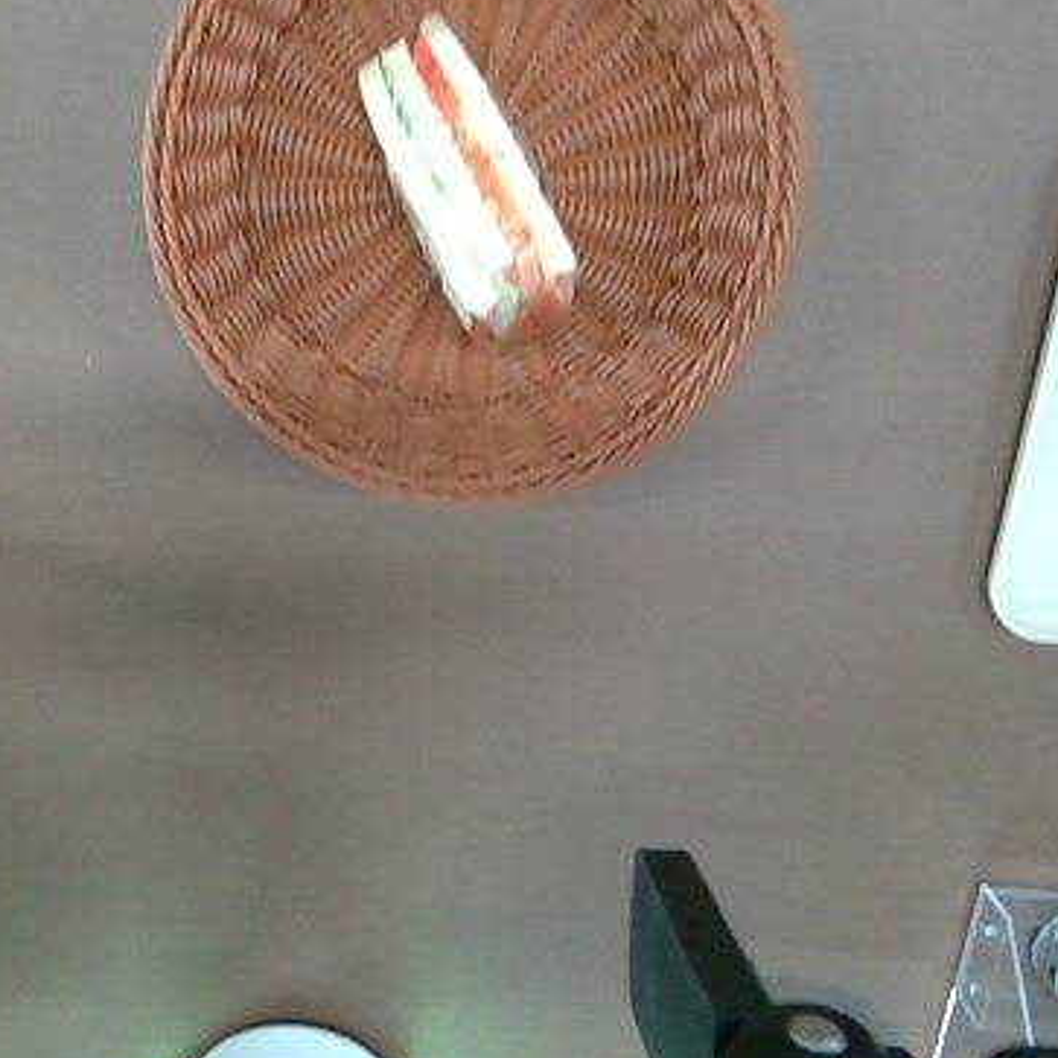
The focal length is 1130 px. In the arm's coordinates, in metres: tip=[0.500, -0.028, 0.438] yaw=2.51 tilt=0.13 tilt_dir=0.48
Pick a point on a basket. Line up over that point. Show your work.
Basket: pixel (298, 342)
Where the gripper would land: (413, 369)
Gap right in the image ≈ -0.058 m
Gap up in the image ≈ 0.015 m
Image right, in the arm's axes = (cos(yaw), sin(yaw)) = (cos(2.51), sin(2.51)) = (-0.807, 0.590)
Image up, in the arm's axes = (-sin(yaw), cos(yaw)) = (-0.590, -0.807)
Move = gap right · image right + gap up · image up = -0.058 · (-0.807, 0.590) + 0.015 · (-0.590, -0.807) = (0.038, -0.046) m
Target = tip + move = (0.500, -0.028) + (0.038, -0.046) = (0.538, -0.074) m
Distance to move = √(0.038² + (-0.046)²) = 0.060 m
Already lined up (within 0.02 m)? 0.060 ≥ 0.02, so no
